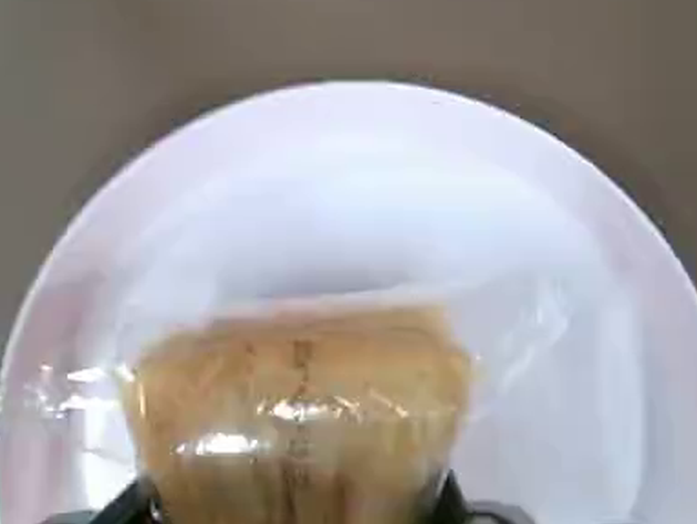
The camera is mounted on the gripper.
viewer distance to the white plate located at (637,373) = 6.9 inches
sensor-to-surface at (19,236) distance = 8.1 inches
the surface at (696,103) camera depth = 7.6 inches
